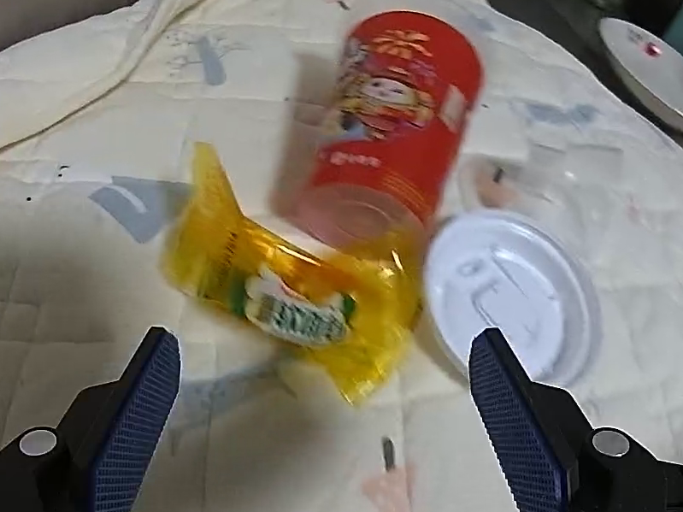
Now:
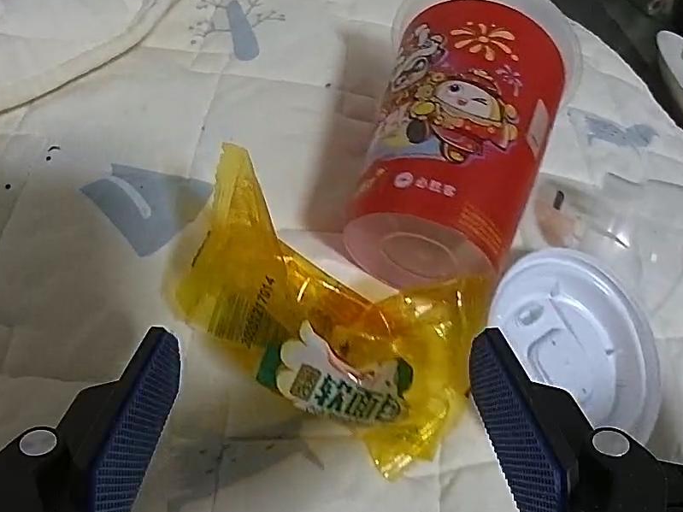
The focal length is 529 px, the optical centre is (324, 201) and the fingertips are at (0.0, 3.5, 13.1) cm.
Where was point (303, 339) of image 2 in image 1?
[261, 275]
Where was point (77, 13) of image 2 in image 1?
[71, 57]
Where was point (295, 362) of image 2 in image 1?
[257, 294]
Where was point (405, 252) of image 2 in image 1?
[349, 219]
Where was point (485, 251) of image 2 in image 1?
[412, 209]
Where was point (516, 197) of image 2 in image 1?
[439, 165]
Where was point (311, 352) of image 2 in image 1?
[268, 284]
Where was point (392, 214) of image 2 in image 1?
[332, 187]
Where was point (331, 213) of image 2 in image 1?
[292, 199]
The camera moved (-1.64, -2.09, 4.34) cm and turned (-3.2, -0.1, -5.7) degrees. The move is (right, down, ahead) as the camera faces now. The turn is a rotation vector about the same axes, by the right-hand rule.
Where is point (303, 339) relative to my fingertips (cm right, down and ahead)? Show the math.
Same point in image 1: (261, 275)
Lens distortion: small
Corrected for the turn = (261, 275) rotated by (3.2, 0.1, 5.7) degrees = (257, 239)
Disparity in y = 239 - 339 = -100 px
Pixels from centre = 239 - 201 = 38 px
Depth = (focal length * move down - pixels from centre * move ahead) / disparity = (529 * (-2.09) - 38 * 4.34) / (-100) = (-1105.61 - 164.92) / (-100) = -1270.53 / (-100) = 12.7 cm
Right of the camera = (x - centre x) * depth / focal length = (303 - 324) * 12.7 / 529 = -0.5 cm
Down from the camera = (y - centre y) * depth / focal length = (339 - 201) * 12.7 / 529 = 3.3 cm
From the fingertips = (right, down, depth) - fingertips = (-0.5, 3.3, 12.7) - (0.0, 3.5, 13.1) = (-0.5, -0.2, -0.4) cm
If I closed now, would that point be between the fingertips? yes
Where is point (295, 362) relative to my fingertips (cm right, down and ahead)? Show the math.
Same point in image 1: (257, 294)
Lens distortion: small
Corrected for the turn = (257, 294) rotated by (3.2, 0.1, 5.7) degrees = (251, 257)
Disparity in y = 257 - 362 = -105 px
Pixels from centre = 257 - 201 = 56 px
Depth = (focal length * move down - pixels from centre * move ahead) / disparity = (529 * (-2.09) - 56 * 4.34) / (-105) = (-1105.61 - 243.04) / (-105) = -1348.65 / (-105) = 12.8 cm
Right of the camera: about -0.7 cm
Down from the camera: about 4.1 cm
From the fingertips = (right, down, depth) - fingertips = (-0.7, 4.1, 12.8) - (0.0, 3.5, 13.1) = (-0.7, 0.6, -0.3) cm
If I closed now, would that point be between the fingertips? yes
